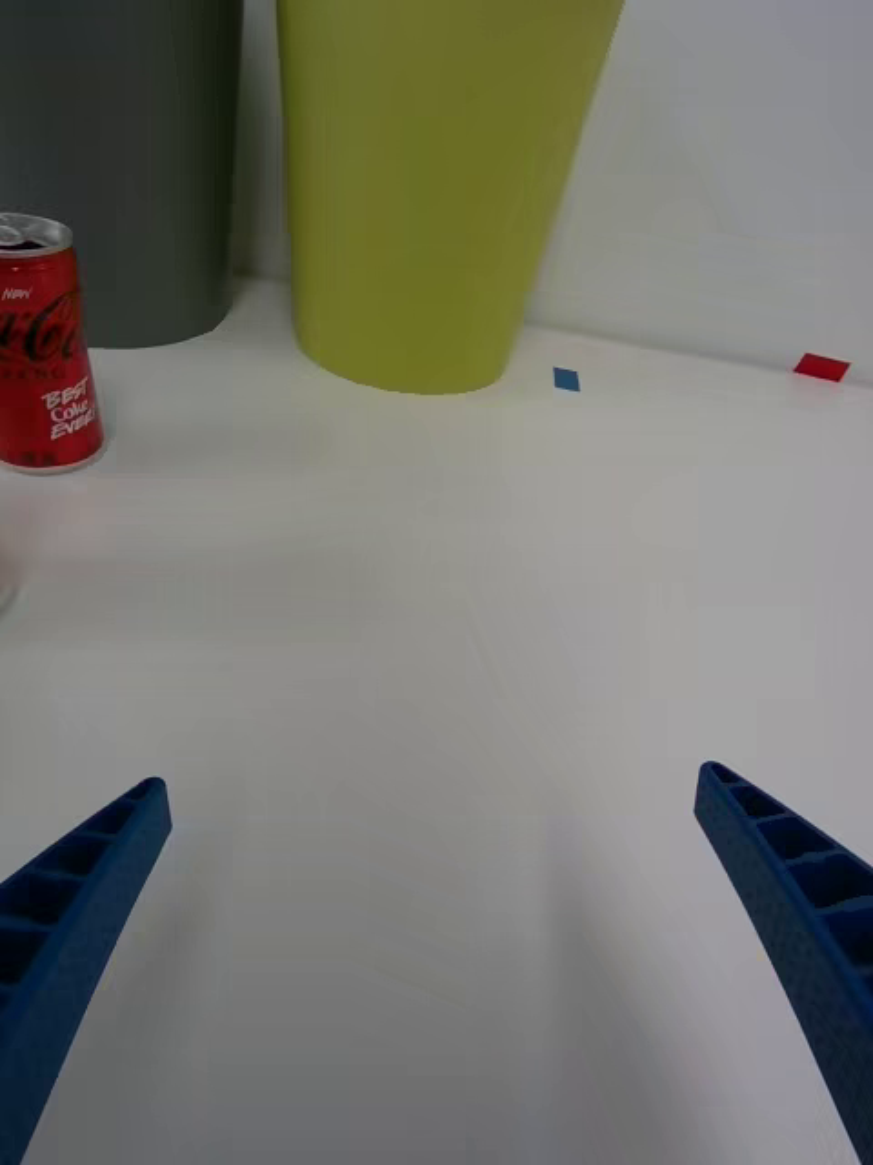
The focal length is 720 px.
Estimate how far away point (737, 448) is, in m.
0.492
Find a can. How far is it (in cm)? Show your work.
Location: (50, 406)
Endpoints: (51, 221), (51, 472)
Span in the image = 472 - 221 = 251 px
Physical span: about 11.1 cm
Distance from the camera = focal length * physical span / span in the image = 720 * 11.1 / 251 = 31.8 cm
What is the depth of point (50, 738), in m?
0.236
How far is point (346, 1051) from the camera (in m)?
0.181
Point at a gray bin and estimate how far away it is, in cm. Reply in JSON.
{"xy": [135, 131], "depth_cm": 38.7}
